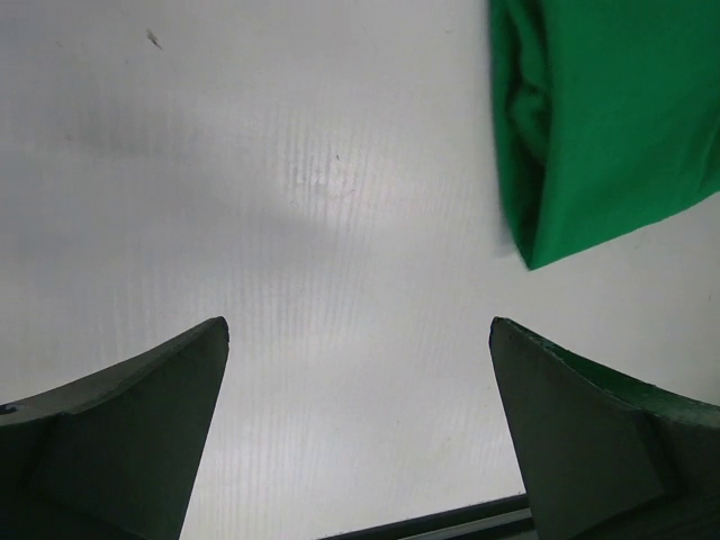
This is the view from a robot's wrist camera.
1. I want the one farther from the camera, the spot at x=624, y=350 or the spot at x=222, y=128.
spot at x=624, y=350
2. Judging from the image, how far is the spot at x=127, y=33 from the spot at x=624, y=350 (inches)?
14.8
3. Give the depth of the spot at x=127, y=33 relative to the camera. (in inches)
6.6
